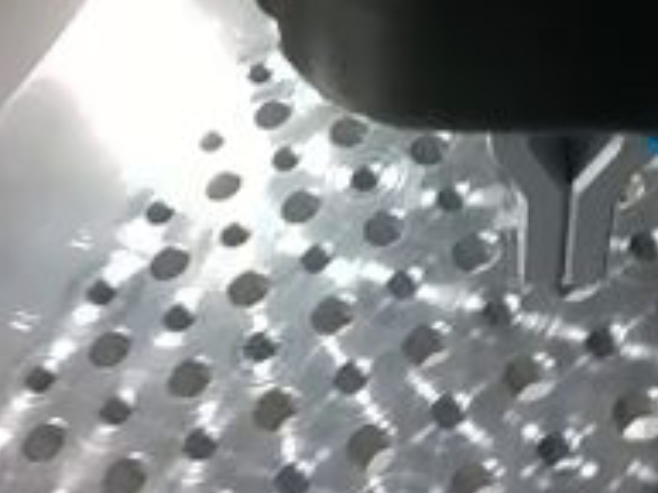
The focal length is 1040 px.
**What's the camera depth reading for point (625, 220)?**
roughly 182 millimetres

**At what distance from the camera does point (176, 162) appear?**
roughly 232 millimetres

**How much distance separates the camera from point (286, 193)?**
roughly 216 millimetres

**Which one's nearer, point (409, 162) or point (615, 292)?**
point (615, 292)

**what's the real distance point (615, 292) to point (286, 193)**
roughly 73 millimetres

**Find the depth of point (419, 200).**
roughly 202 millimetres

